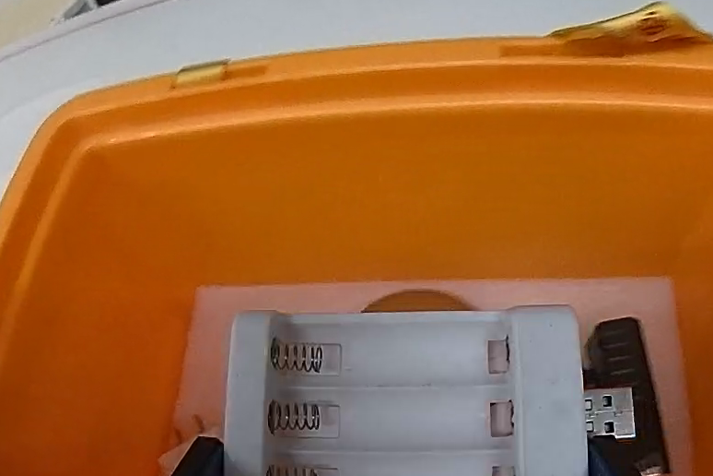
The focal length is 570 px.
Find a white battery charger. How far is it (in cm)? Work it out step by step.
Position in the image: (378, 421)
Edge pixels: (224, 423), (586, 416)
Apparent span = √((586 - 224)² + (423 - 416)²) = 362 px
Physical span ≈ 7.4 cm
Depth = focal length · physical span / apparent span = 570 · 7.4 / 362 = 11.7 cm
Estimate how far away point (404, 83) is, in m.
0.180
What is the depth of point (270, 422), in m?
0.115
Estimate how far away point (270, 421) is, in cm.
11.5
